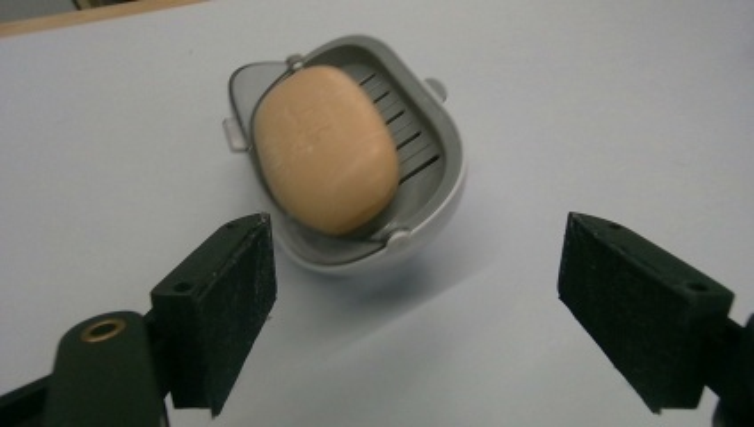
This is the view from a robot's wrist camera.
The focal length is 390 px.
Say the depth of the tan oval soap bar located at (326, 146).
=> 15.5 cm
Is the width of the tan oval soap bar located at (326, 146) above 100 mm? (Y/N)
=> N
